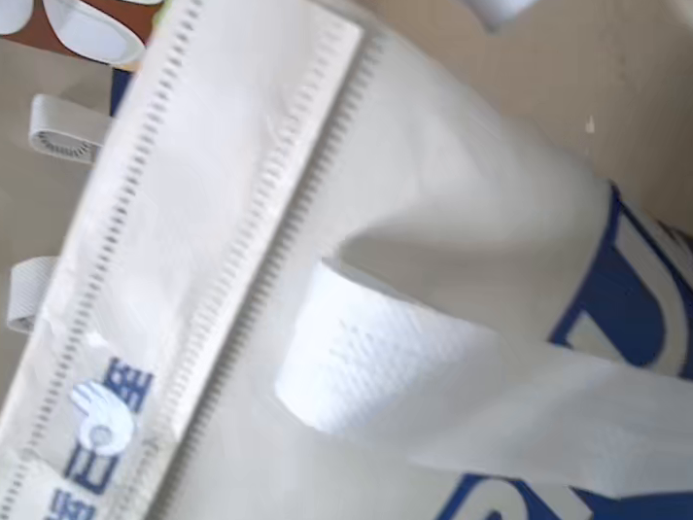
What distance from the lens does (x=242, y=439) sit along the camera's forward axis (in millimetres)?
134

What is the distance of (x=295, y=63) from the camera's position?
108 millimetres

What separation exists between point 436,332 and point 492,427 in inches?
0.76

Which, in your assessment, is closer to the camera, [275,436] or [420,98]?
[420,98]

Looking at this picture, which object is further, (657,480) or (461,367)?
(657,480)

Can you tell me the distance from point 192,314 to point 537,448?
0.219ft

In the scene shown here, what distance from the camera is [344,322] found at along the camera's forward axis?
0.11 metres

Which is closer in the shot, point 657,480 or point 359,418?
point 359,418

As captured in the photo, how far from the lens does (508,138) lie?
0.398 feet

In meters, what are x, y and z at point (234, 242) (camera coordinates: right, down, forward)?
(-0.021, -0.003, 0.118)

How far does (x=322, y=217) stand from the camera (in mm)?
117

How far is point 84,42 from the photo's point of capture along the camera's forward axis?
2.305 feet

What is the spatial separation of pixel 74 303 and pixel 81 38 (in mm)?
667

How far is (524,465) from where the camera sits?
4.78 inches

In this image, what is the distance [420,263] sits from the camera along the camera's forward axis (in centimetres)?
12.2

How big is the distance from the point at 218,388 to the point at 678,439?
0.09m

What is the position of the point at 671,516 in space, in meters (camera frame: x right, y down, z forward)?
(0.070, 0.053, 0.152)

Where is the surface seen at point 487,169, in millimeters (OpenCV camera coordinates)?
(24, -15, 120)

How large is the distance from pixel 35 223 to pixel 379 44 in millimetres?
240

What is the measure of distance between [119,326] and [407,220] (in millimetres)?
59

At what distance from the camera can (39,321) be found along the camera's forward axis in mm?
125
